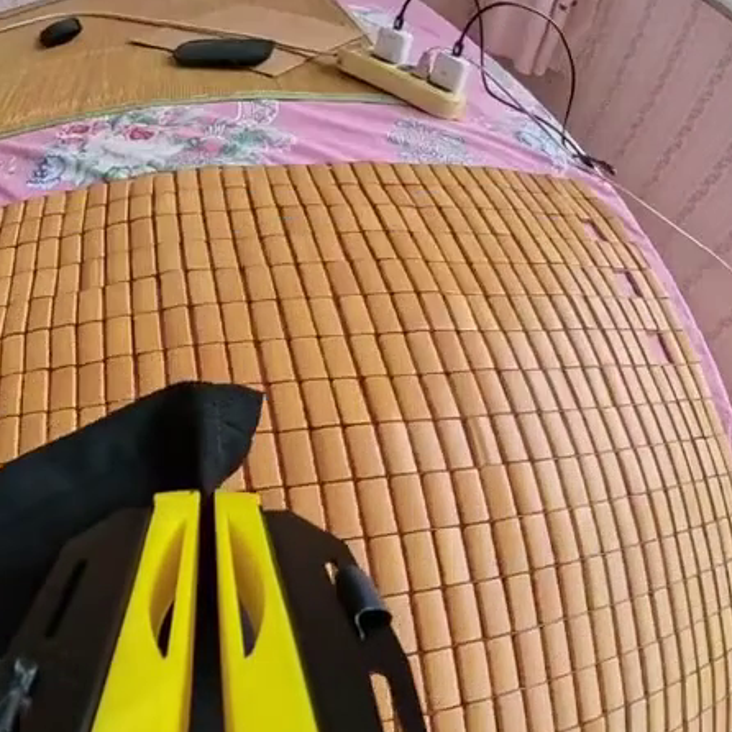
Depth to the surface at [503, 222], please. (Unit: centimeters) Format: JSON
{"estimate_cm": 57.1}

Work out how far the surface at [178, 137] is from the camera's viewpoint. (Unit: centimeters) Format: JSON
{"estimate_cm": 55.7}

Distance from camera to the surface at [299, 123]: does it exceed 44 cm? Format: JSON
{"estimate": true}

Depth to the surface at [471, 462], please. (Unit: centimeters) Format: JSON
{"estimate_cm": 38.1}

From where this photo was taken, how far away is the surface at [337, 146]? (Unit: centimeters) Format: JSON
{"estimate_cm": 59.3}

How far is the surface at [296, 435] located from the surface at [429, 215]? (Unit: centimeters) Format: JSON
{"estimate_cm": 32.1}

